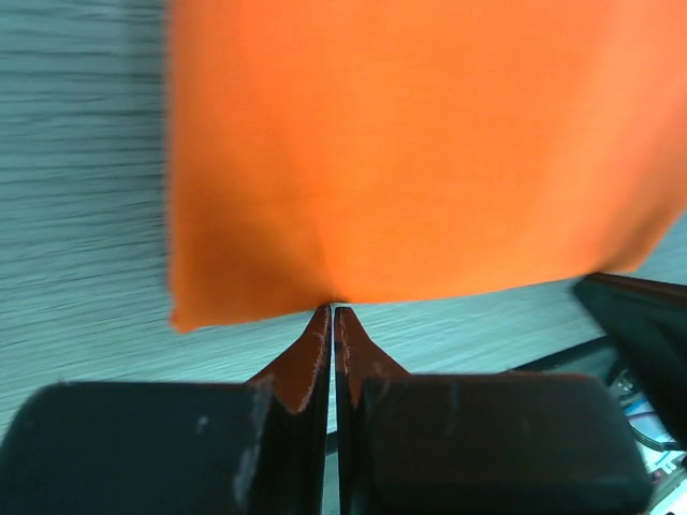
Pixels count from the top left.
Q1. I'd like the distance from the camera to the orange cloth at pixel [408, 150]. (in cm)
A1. ~12.2 cm.

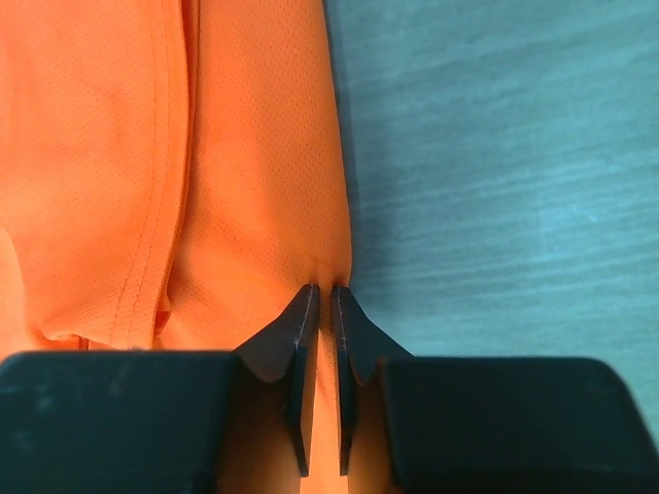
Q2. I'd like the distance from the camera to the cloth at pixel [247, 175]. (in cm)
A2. ~13.5 cm.

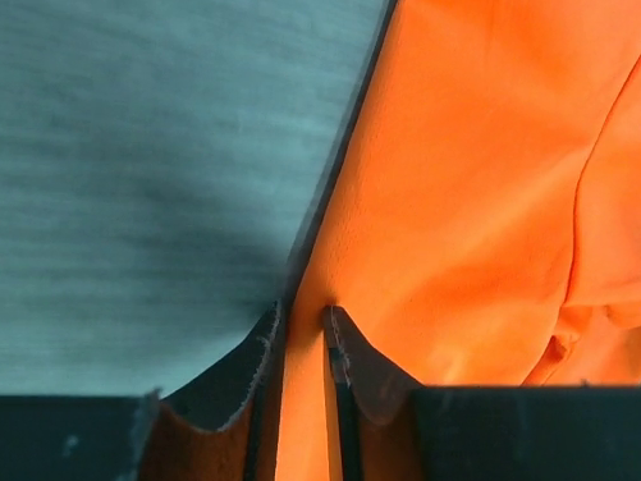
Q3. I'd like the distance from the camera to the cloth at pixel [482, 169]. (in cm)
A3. ~16.6 cm.

